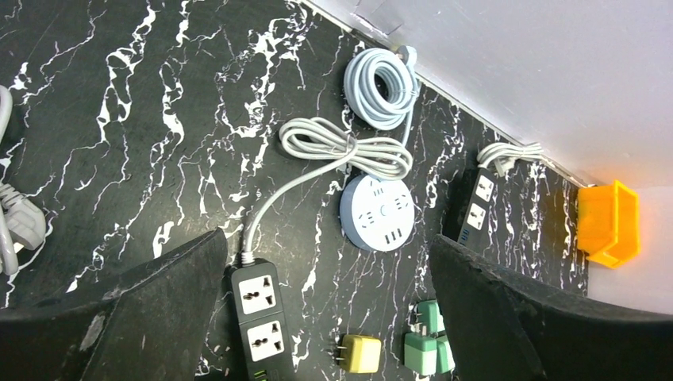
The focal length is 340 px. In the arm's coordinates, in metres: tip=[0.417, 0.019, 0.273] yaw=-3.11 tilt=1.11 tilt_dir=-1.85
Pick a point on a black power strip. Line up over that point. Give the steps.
Black power strip: pixel (251, 279)
Going straight down, the gripper lands at: (199, 239)
Error right in the image ~ 0.050 m
Error up in the image ~ -0.042 m
Image right, in the arm's axes = (cos(yaw), sin(yaw)) = (cos(-3.11), sin(-3.11)) = (-1.000, -0.032)
Image up, in the arm's axes = (-sin(yaw), cos(yaw)) = (0.032, -1.000)
Move = error right * image right + error up * image up = 0.050 * (-1.000, -0.032) + (-0.042) * (0.032, -1.000) = (-0.051, 0.040) m
New position = tip + move = (0.417, 0.019) + (-0.051, 0.040) = (0.366, 0.059) m
Length of the move = sqrt((-0.051)**2 + 0.040**2) = 0.065 m
Already lined up (within 0.02 m)? 0.065 >= 0.02, so no
